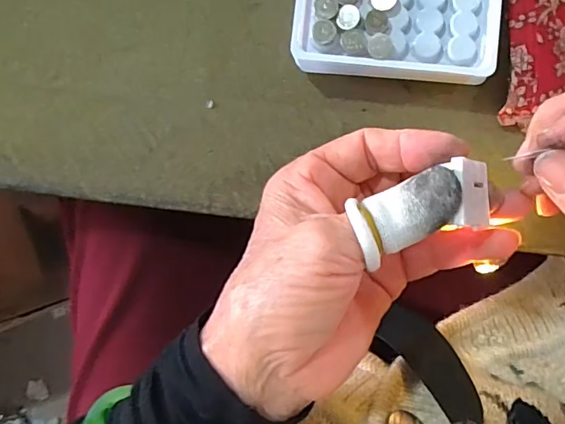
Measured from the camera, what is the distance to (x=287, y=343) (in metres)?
0.18

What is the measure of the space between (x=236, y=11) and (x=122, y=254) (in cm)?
16.5

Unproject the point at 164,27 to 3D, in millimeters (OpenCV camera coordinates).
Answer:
(-61, -98, 251)

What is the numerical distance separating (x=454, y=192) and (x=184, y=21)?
0.541ft

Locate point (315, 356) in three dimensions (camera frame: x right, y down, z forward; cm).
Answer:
(1.3, 5.4, 18.7)

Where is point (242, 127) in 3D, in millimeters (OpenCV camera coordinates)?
(-21, -45, 253)

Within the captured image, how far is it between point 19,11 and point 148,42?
0.234 ft

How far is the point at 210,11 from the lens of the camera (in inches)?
9.79

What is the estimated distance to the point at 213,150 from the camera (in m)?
0.26

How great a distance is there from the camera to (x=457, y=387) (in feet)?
0.86

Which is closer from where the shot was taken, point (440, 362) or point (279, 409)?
point (279, 409)

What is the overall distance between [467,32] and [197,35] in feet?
0.44

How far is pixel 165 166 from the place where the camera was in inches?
10.05

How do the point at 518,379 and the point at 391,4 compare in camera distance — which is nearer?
the point at 391,4

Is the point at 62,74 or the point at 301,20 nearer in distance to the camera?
the point at 301,20

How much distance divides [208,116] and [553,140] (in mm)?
163

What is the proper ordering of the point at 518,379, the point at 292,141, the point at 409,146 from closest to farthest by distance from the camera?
the point at 409,146 → the point at 292,141 → the point at 518,379

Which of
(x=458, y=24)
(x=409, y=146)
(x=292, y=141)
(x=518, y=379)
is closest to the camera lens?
(x=409, y=146)

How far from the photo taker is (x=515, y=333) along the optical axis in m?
0.31

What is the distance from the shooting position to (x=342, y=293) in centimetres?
17.8

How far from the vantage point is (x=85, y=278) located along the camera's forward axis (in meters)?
0.33

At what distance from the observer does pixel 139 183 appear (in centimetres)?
25.6

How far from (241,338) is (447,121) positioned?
15.0 cm
